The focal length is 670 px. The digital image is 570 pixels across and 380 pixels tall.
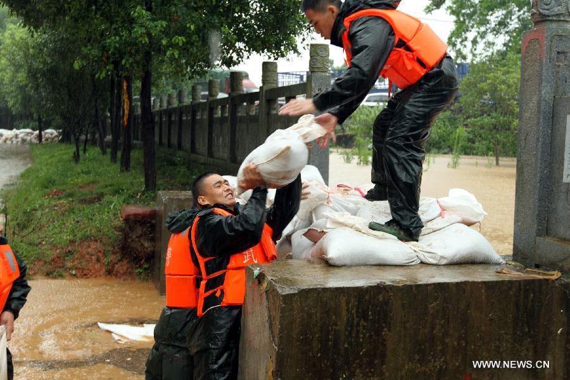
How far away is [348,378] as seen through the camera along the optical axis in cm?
316

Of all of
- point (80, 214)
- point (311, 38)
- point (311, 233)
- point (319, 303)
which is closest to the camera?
point (319, 303)

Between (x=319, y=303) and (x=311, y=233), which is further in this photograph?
(x=311, y=233)

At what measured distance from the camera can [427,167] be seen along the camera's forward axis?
19.3 metres

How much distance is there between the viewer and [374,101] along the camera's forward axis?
32.8m

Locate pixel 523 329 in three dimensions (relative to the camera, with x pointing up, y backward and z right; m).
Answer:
(-0.72, -3.44, 1.23)

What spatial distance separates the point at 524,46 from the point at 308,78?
3.45 m

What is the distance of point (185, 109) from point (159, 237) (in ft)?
32.6

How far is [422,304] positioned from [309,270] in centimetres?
61

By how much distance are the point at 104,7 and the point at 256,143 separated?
3.15 metres

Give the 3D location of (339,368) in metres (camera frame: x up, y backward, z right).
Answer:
(-0.84, -3.14, 0.26)

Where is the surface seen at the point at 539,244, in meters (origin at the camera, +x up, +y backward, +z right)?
(-0.36, -4.43, 1.69)

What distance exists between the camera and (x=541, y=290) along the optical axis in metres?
3.47

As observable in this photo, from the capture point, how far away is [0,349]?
3.40 m

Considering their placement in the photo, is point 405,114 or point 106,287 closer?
point 405,114

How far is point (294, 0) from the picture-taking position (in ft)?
37.9

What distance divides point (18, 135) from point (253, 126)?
33.5 metres

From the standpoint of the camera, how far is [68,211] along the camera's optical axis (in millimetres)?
11328

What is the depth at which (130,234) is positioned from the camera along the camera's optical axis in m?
9.38

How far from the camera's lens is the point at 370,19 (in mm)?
3775

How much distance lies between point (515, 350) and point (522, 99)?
76.0 inches

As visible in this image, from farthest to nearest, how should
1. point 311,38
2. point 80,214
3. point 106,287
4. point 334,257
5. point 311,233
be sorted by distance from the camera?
point 311,38 > point 80,214 > point 106,287 > point 311,233 > point 334,257
